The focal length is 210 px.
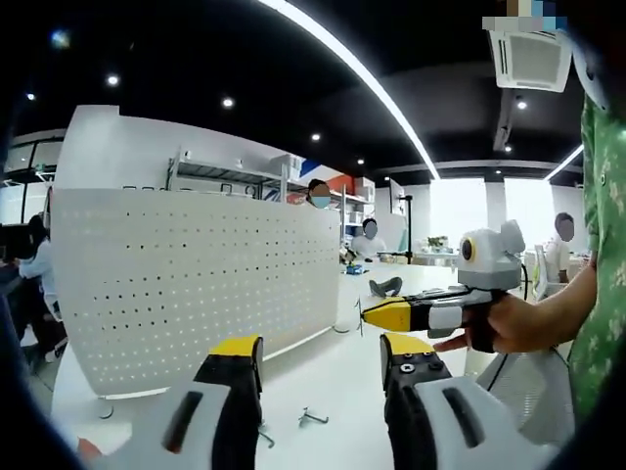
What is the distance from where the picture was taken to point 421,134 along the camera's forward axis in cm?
322.4

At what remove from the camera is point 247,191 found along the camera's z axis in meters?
3.056

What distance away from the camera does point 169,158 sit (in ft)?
6.605

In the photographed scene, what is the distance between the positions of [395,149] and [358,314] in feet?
14.166

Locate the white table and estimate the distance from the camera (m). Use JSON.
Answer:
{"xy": [333, 387], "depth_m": 0.339}

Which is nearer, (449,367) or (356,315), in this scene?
(449,367)

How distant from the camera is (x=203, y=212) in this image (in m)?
0.324

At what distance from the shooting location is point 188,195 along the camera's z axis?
0.977 feet

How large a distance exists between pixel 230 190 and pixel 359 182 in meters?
3.331

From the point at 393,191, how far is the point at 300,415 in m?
2.116

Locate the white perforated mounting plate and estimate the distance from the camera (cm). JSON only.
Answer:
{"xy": [196, 284], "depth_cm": 31.5}

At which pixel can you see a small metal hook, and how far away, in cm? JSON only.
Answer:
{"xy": [313, 418], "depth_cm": 25.0}

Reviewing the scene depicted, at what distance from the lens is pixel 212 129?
2.461 m

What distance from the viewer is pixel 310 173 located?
13.711 feet

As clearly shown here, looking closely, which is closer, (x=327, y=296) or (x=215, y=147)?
(x=327, y=296)

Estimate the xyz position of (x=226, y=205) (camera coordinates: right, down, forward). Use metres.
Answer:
(-0.172, -0.065, 0.358)

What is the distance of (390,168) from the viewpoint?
16.655 ft

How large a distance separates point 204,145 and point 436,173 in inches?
198.63

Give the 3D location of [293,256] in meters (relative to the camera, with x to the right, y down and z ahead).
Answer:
(-0.059, 0.038, 0.497)

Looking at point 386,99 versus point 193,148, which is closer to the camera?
point 386,99
